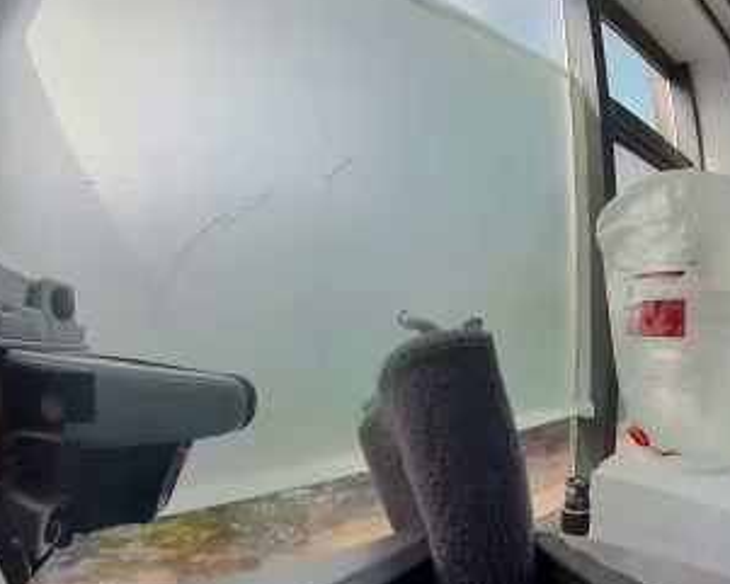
> How far away from the viewer does the dispenser seen at <697, 401> sit?
approx. 14.4 inches
> distance from camera to the folded grey cloth seen at <459, 548>?
approx. 3.0 inches
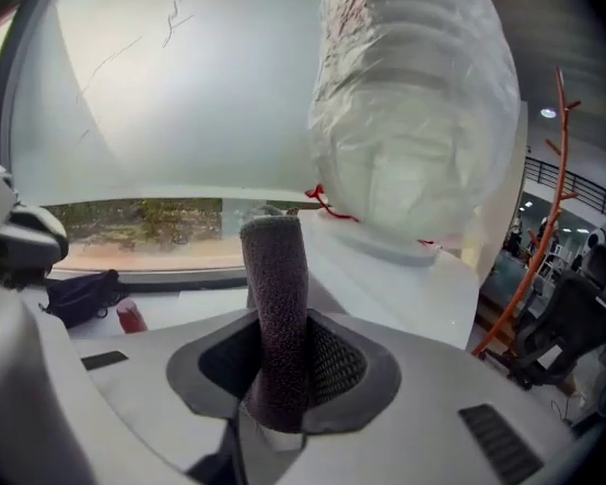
> How far away from the viewer does the folded dark grey cloth seen at <272, 283> sit?
approx. 3.4 inches
> distance from camera to point <415, 223>?
approx. 5.6 inches
